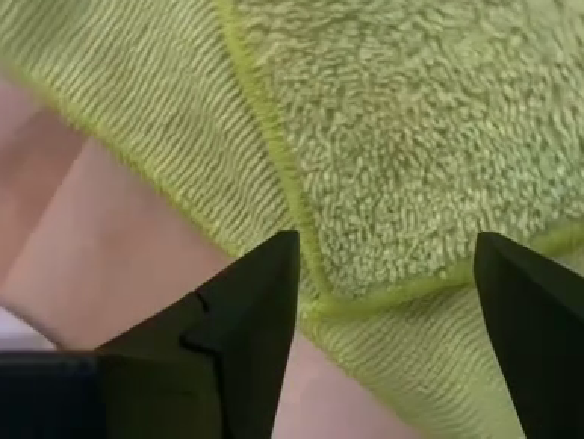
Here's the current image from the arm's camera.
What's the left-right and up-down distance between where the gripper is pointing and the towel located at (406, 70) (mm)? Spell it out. three millimetres to the right, thirty-eight millimetres up
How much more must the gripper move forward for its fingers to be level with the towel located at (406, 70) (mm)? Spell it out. twenty-one millimetres
